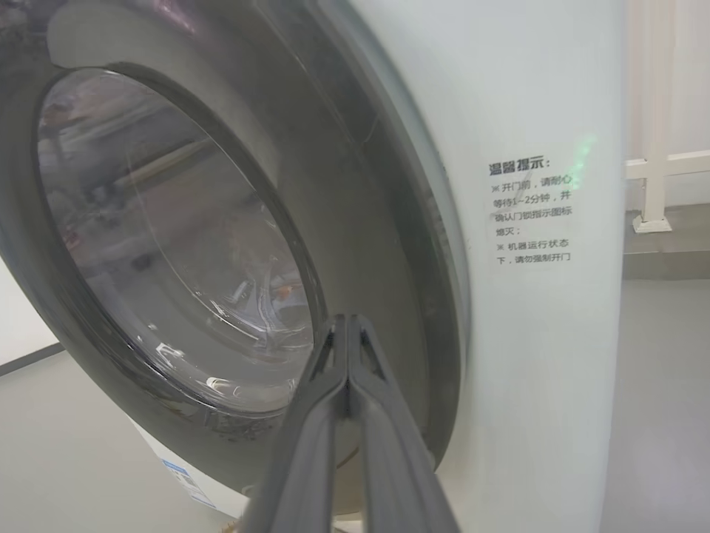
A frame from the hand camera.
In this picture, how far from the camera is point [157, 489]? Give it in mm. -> ~678 mm
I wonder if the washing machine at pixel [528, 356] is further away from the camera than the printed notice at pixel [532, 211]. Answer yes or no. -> yes
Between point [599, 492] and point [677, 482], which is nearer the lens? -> point [599, 492]
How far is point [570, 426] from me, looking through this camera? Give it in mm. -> ~202 mm
